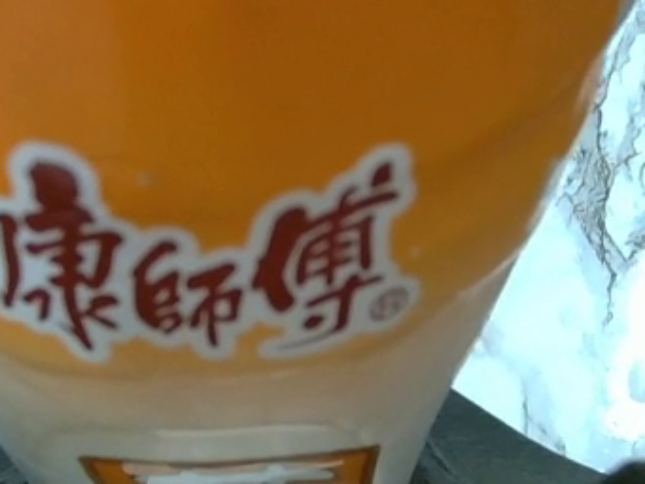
Could you work out the distance between point (594, 135) and point (434, 450)? (Unit: cm) Number only.
Answer:
23.3
How far from the camera would you say point (594, 135) is? (Unit: cm) Number only.
Answer:
28.8
From this vantage point, how far off is point (135, 339)? (Unit: cm) Number only.
Answer:
5.1
Guess how far point (70, 464) is from the lens. (Unit: cm) Number only.
Answer:
6.5
Tell me the distance from the viewpoint to point (296, 422). (Unit: cm) Number only.
Answer:
6.1
Which has the larger distance to the camera, point (517, 297) or point (434, 450)?
Answer:
point (517, 297)
What's the depth of point (362, 413) in this frame? (Unit: cm) Number only.
Answer:
6.3
